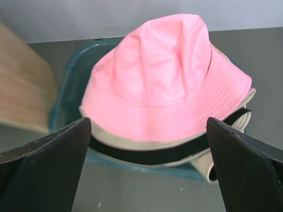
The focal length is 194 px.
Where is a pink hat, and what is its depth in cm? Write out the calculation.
Location: (168, 79)
Endpoints: (109, 132), (213, 45)
Size in the image = √((213 - 109)² + (132 - 45)²) = 136 px
Actual size ≈ 23.2 cm
Depth = focal length × actual size / size in the image = 194 × 23.2 / 136 = 33.1 cm
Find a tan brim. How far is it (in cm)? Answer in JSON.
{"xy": [111, 139], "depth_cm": 35.3}
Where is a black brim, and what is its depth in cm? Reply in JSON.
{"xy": [158, 155], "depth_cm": 32.6}
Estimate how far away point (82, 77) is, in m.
0.429
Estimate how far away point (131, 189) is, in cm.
39.2
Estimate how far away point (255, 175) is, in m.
0.080
